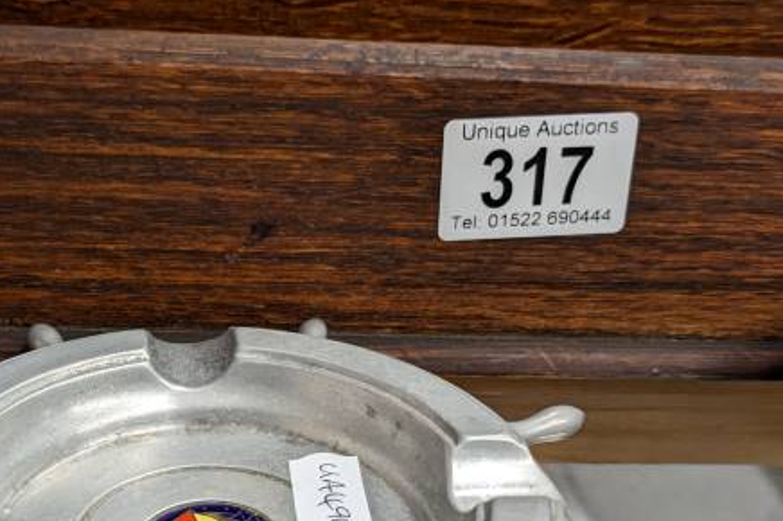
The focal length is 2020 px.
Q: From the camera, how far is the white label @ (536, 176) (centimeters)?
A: About 37.8 centimetres.
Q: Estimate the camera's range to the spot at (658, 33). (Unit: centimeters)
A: About 43.0 centimetres.
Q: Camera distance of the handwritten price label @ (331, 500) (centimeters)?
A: About 34.7 centimetres.
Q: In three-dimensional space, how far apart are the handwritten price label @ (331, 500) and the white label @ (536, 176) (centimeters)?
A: About 7.7 centimetres.
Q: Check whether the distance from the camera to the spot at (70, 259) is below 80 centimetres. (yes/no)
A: Yes.
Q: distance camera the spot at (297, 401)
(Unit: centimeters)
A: About 36.6 centimetres.
